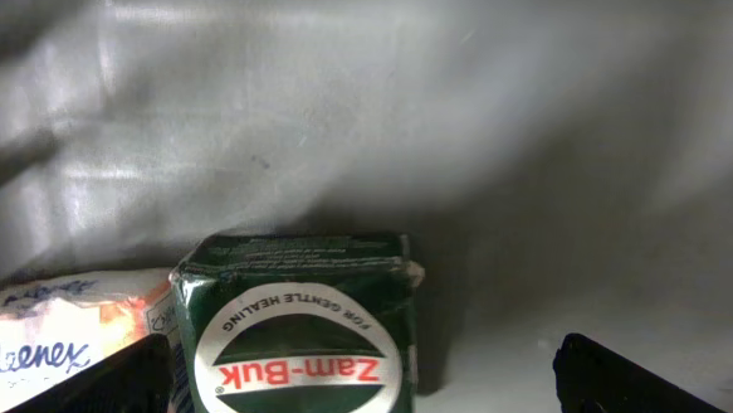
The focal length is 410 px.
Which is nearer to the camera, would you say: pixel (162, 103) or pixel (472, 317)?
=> pixel (162, 103)
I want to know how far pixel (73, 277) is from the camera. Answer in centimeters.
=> about 12.2 cm
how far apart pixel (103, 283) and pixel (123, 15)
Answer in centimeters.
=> about 7.6 cm
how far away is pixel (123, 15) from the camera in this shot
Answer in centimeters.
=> about 10.8 cm
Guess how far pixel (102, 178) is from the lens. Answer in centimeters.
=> about 12.0 cm
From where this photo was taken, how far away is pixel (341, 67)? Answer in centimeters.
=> about 11.5 cm
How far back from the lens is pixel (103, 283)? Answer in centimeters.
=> about 11.8 cm
